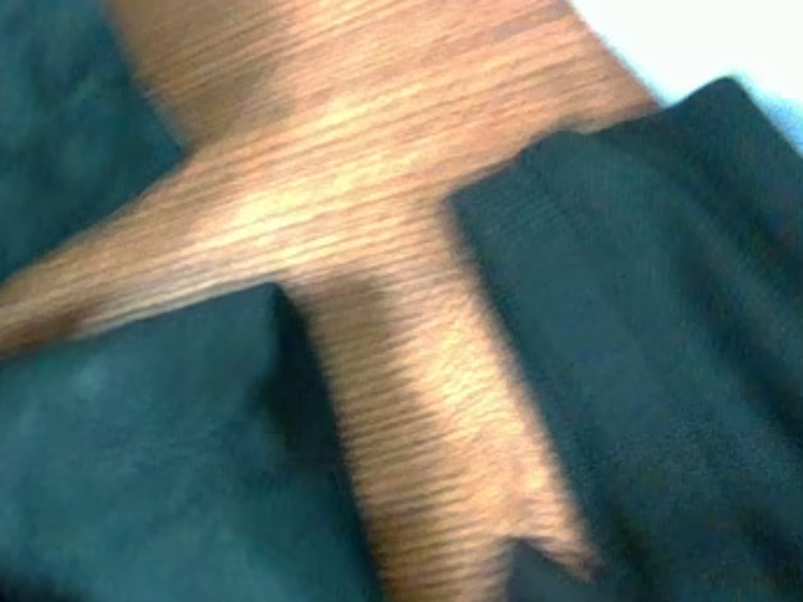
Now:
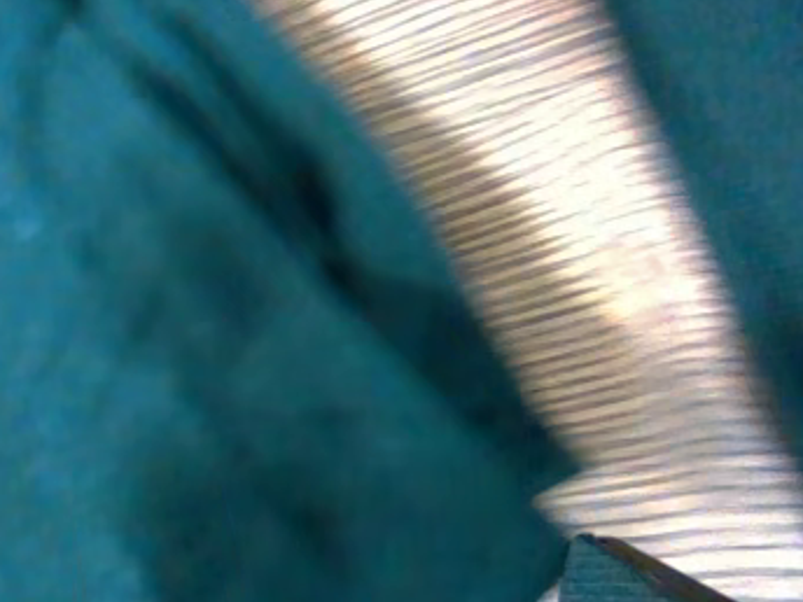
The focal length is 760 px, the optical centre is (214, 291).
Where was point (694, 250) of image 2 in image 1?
[544, 457]
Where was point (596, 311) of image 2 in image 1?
[469, 500]
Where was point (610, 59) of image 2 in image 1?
[476, 287]
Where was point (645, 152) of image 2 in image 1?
[505, 365]
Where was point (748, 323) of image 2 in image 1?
[592, 516]
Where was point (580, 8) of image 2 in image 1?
[452, 245]
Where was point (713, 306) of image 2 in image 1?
[563, 500]
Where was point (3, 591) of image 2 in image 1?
out of view
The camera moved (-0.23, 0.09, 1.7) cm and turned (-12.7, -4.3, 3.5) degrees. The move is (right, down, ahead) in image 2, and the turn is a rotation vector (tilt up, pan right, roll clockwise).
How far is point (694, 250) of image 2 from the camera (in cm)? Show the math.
In image 1: (544, 457)
Lens distortion: small
With the camera's turn undone = (544, 457) rotated by (12.7, 4.3, -3.5) degrees = (611, 266)
Shift in x = 611 - 694 = -83 px
Pixels from centre = 611 - 214 = 397 px
Depth = (focal length * move right - pixels from centre * move ahead) / shift = (760 * (-0.23) - 397 * 1.7) / (-83) = (-174.8 - 674.9) / (-83) = -849.7 / (-83) = 10.2 cm
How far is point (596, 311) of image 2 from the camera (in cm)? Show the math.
In image 1: (469, 500)
Lens distortion: small
With the camera's turn undone = (469, 500) rotated by (12.7, 4.3, -3.5) degrees = (532, 313)
Shift in x = 532 - 596 = -64 px
Pixels from centre = 532 - 214 = 318 px
Depth = (focal length * move right - pixels from centre * move ahead) / shift = (760 * (-0.23) - 318 * 1.7) / (-64) = (-174.8 - 540.6) / (-64) = -715.4 / (-64) = 11.2 cm
